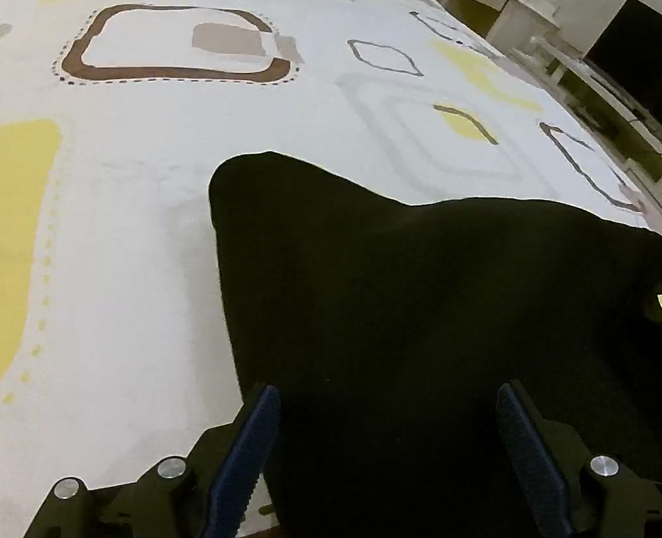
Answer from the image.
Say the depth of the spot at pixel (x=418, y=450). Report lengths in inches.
The depth is 5 inches.
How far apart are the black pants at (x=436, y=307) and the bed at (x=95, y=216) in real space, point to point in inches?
The distance is about 7 inches.
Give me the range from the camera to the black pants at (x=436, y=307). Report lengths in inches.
Approximately 6 inches.
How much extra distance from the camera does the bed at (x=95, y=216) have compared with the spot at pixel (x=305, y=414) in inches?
2 inches behind.
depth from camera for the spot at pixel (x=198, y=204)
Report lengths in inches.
Close to 9 inches.
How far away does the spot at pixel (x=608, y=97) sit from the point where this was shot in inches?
56 inches from the camera.
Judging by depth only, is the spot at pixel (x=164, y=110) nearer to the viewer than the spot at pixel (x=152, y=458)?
No.
